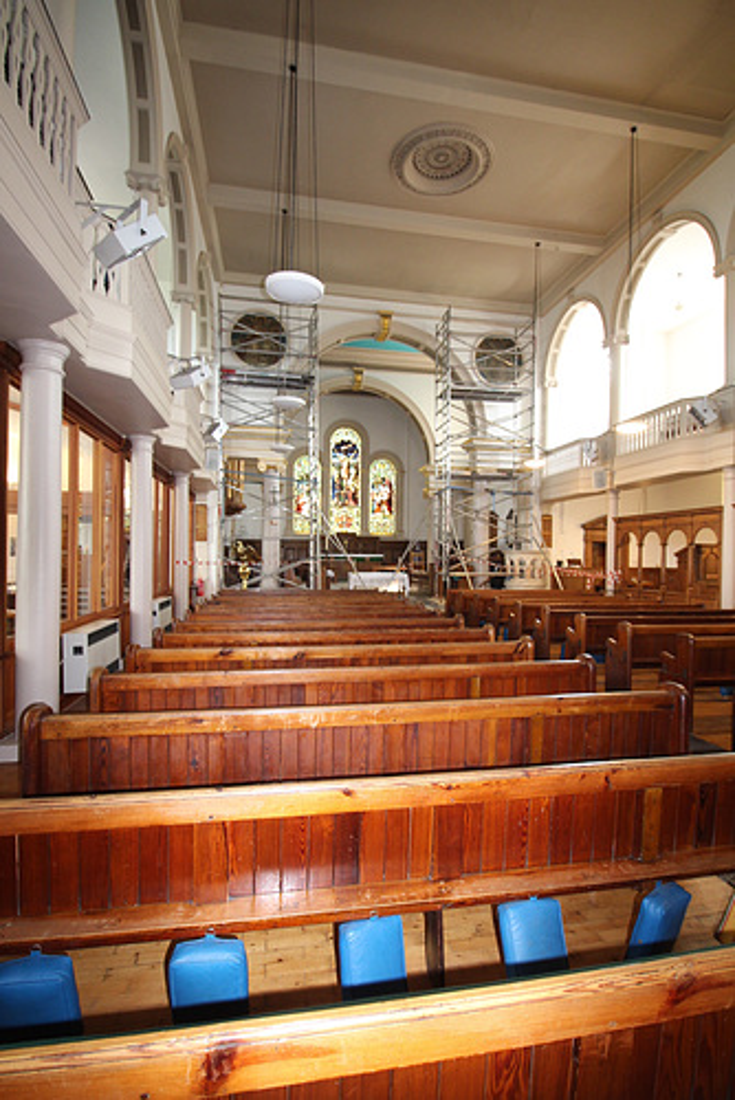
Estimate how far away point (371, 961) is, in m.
1.201
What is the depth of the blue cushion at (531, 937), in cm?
128.1
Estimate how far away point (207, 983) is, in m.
1.060
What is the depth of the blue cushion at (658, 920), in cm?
130.3
